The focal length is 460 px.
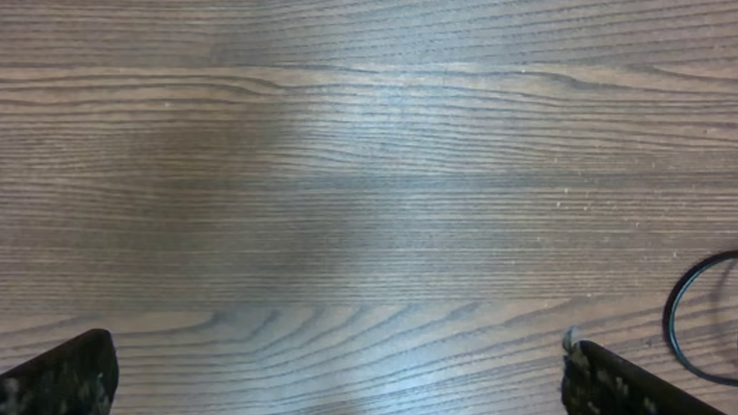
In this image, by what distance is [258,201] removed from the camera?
0.301 meters

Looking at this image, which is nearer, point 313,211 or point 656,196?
point 313,211

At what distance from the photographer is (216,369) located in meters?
0.318

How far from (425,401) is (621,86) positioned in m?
0.260

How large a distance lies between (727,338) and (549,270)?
15.5cm

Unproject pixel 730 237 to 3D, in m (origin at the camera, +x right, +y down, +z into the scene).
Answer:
(0.263, 0.022, 0.345)

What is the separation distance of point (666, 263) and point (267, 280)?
287 millimetres

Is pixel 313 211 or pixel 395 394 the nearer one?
pixel 313 211

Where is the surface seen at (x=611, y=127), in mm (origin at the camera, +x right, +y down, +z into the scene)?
(166, -55, 320)

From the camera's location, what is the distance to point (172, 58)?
0.916 ft

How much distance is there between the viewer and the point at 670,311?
348 millimetres

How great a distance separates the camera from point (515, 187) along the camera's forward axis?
1.047ft

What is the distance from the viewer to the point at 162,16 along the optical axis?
0.899 feet

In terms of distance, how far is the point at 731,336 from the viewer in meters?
0.360

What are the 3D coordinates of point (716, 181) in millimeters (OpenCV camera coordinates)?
(247, -19, 336)

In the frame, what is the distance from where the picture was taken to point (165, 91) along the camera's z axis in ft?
0.925

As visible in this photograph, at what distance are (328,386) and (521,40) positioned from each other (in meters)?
0.271

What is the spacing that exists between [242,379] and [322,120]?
18.8 cm

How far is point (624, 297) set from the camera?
344mm

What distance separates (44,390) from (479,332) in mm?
301

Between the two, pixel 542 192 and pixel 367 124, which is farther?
pixel 542 192
